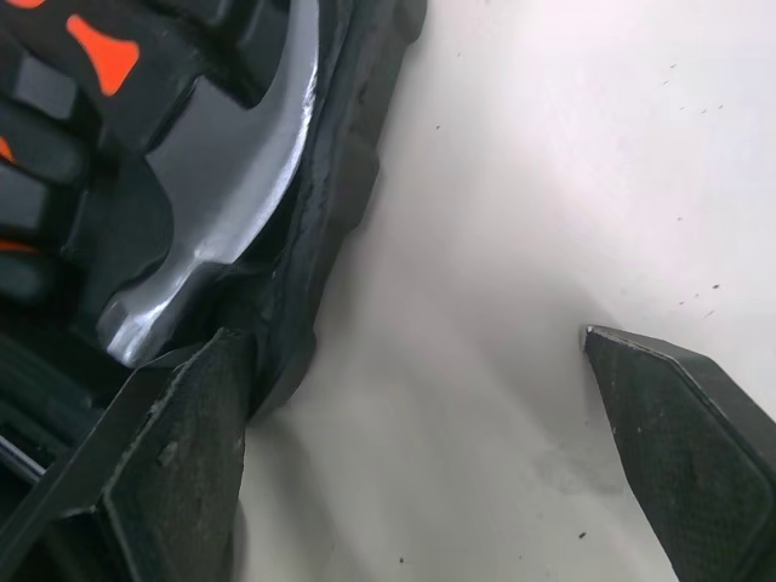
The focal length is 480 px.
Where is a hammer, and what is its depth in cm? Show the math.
Position in the image: (220, 206)
Edge pixels: (101, 341), (318, 26)
Apparent span = √((318 − 101)² + (341 − 26)²) = 383 px
True span ≈ 7.9 cm
Depth = focal length × true span / apparent span = 480 × 7.9 / 383 = 9.9 cm
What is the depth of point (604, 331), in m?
0.093
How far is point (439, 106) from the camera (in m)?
0.111
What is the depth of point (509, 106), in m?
0.106
